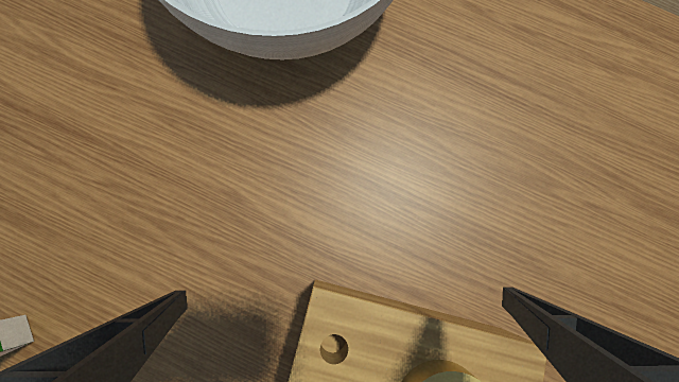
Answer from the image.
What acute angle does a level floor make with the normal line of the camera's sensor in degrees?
80

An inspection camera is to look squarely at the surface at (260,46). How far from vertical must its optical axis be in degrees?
84

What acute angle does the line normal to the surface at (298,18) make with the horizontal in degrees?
90

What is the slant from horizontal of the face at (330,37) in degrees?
84

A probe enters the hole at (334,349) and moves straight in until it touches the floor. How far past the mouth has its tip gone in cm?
2

